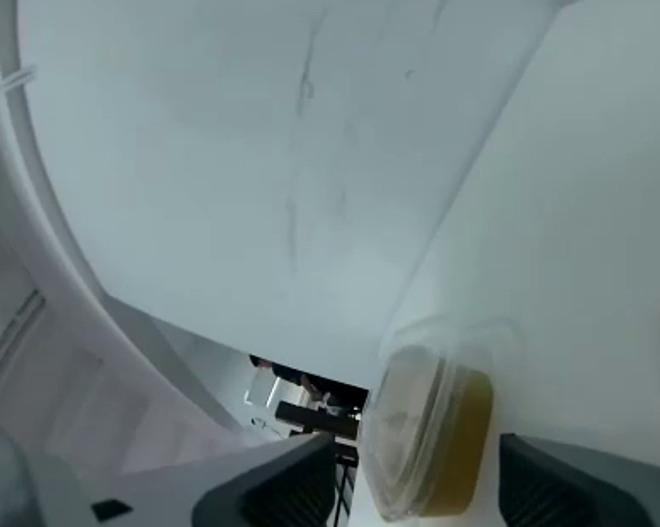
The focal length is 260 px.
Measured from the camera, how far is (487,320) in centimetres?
16.6

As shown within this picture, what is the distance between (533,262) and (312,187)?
1.376 ft

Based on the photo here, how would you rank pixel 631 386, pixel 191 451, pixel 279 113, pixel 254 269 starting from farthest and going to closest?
pixel 191 451 → pixel 254 269 → pixel 279 113 → pixel 631 386

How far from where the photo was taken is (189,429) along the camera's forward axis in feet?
11.55

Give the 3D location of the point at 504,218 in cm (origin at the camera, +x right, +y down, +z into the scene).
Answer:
(15.0, -4.7, 19.5)

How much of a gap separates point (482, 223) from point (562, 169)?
12.2 centimetres

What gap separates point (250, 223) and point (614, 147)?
0.61 m

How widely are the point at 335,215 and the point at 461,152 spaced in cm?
25.6

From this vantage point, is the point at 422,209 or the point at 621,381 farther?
the point at 422,209

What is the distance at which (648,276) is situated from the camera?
48 millimetres

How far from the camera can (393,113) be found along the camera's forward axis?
1.179 feet

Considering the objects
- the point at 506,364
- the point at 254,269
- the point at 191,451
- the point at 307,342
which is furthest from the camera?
the point at 191,451

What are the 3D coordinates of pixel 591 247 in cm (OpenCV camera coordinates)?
(12.1, -1.5, 8.3)

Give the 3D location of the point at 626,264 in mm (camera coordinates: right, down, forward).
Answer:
(115, -7, 60)

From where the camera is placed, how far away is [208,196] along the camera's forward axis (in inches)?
23.35

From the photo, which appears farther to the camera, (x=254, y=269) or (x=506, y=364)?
(x=254, y=269)

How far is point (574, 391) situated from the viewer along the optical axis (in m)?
0.07

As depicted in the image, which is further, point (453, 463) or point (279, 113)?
point (279, 113)

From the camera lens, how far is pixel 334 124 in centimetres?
40.5

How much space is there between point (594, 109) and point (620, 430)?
0.19 meters

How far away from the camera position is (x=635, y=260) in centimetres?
5.6

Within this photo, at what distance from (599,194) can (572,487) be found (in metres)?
0.14

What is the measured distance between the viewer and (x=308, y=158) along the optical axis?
0.46 meters
